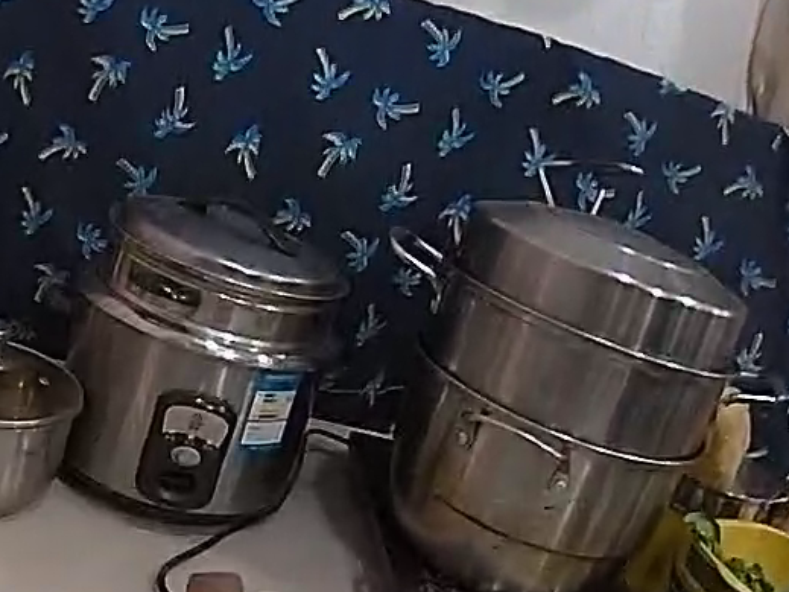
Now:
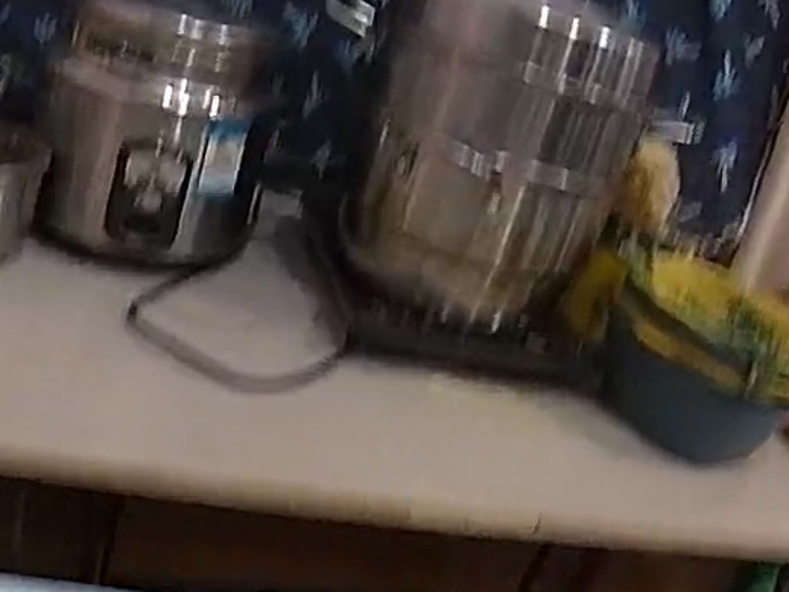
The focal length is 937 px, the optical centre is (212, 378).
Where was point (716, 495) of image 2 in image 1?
out of view
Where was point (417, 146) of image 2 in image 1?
[479, 415]
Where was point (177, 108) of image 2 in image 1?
[221, 355]
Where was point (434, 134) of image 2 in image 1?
[498, 402]
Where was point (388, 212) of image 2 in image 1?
[442, 478]
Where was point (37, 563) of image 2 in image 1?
out of view
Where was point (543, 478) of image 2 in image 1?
out of view
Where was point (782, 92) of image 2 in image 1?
out of view
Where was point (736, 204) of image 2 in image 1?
out of view
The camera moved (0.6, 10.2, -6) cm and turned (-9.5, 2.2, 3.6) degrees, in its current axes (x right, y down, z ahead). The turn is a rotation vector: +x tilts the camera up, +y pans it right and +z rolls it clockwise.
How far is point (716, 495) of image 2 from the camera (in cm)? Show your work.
Same point in image 1: out of view, so can't triangulate
Depth by eye ≈ 80.7 cm
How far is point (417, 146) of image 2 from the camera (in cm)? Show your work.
Same point in image 1: (479, 415)
Lens distortion: too large to triangulate
Depth by eye ≈ 81.8 cm
